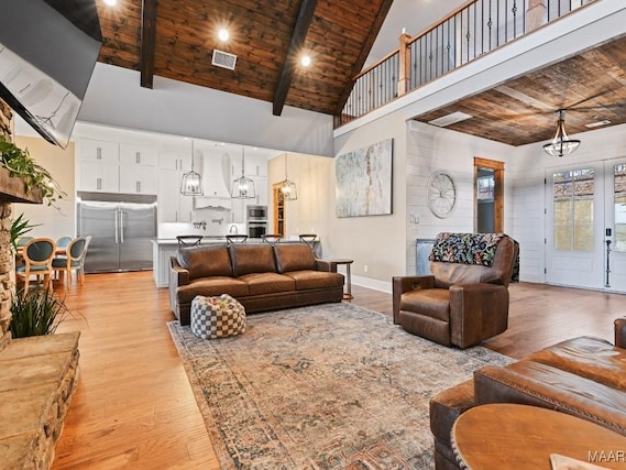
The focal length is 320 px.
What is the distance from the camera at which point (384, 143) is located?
5.48 m

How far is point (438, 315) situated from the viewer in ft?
9.60

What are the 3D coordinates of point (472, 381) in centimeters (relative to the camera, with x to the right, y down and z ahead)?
(68, 62, 136)

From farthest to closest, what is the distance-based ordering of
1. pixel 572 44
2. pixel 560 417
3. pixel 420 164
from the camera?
pixel 420 164 → pixel 572 44 → pixel 560 417

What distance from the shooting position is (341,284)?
14.9ft

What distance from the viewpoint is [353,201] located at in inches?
243

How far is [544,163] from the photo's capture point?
6.34 metres

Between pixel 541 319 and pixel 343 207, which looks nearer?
pixel 541 319

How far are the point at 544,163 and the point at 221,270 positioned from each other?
643cm

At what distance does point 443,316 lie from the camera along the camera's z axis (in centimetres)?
287

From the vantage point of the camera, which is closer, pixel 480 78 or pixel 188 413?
pixel 188 413

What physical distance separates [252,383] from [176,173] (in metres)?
7.18

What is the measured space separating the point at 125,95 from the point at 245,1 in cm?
237

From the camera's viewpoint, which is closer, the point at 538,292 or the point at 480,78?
the point at 480,78

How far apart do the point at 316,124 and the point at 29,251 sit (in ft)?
17.8

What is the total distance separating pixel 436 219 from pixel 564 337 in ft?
8.73

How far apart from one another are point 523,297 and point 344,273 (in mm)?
2997

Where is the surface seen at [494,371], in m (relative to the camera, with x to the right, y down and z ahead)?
(0.64, 0.48, 1.13)

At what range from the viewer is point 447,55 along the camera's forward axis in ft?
22.1

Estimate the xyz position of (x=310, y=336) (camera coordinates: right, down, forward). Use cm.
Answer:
(-2, 101, 316)

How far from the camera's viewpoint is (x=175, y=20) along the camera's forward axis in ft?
15.5

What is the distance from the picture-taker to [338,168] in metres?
6.65

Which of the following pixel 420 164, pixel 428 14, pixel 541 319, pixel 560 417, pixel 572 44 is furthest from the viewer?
pixel 428 14
